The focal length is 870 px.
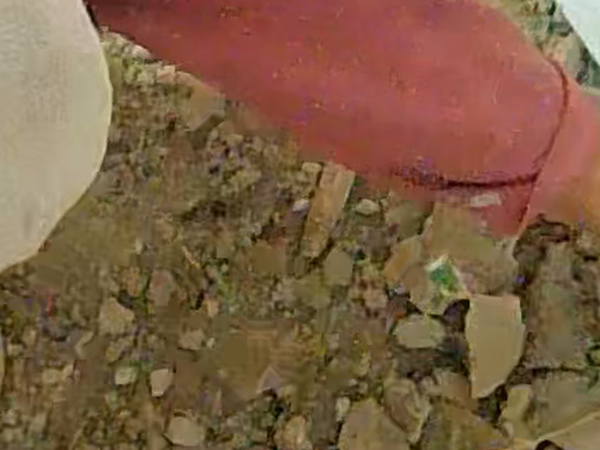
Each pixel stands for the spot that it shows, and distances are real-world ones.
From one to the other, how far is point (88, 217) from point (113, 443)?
13.4 cm

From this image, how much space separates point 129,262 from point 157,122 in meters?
0.09

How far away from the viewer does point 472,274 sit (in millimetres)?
518

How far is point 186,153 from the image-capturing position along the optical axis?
0.54 meters

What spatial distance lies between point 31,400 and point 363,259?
210mm

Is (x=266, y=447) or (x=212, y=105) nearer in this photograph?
(x=266, y=447)

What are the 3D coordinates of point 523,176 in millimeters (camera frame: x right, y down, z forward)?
(90, -19, 345)

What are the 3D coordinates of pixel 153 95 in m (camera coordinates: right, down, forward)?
(-0.093, -0.083, 0.554)

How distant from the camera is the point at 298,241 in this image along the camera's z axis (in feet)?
1.73

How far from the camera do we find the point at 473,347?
512 millimetres

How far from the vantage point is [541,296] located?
511 mm

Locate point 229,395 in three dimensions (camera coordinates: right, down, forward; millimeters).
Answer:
(-41, 98, 505)

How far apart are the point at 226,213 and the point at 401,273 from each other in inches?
4.43

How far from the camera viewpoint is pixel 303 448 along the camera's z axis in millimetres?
492

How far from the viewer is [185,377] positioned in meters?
0.51

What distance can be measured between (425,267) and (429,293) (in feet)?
0.05

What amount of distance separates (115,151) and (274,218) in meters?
0.11

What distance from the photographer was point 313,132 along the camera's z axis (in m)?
0.54

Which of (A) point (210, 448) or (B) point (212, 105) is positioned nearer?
(A) point (210, 448)

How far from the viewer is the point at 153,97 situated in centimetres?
55.3

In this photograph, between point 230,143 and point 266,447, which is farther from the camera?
point 230,143
